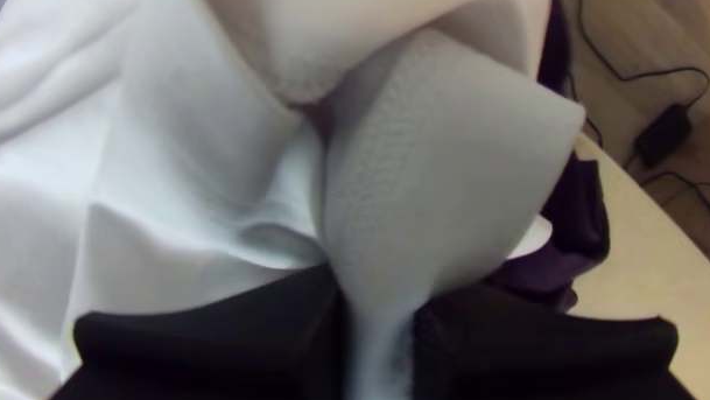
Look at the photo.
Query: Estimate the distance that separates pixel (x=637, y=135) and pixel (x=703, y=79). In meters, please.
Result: 0.299 m.
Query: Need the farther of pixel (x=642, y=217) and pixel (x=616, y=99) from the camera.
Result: Pixel (x=616, y=99).
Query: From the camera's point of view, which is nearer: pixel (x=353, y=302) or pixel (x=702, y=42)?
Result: Pixel (x=353, y=302).
